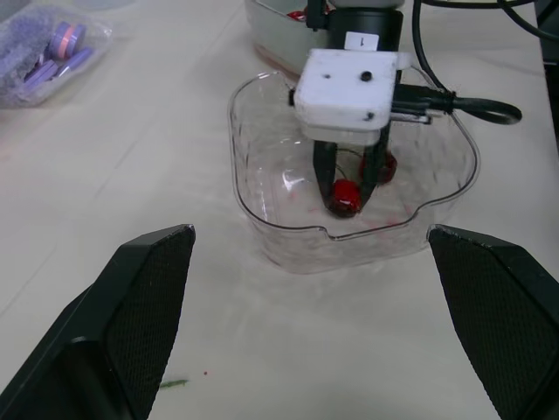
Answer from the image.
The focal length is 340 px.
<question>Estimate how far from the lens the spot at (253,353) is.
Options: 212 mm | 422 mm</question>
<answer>212 mm</answer>
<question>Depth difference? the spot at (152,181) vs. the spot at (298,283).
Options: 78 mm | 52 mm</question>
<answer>78 mm</answer>
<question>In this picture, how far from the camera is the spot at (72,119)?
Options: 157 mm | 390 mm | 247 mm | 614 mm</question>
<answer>390 mm</answer>
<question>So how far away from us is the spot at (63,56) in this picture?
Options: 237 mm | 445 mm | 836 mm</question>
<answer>445 mm</answer>
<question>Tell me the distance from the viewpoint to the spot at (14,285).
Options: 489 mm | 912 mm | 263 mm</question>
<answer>263 mm</answer>
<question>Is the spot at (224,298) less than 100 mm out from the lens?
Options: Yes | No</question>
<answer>No</answer>
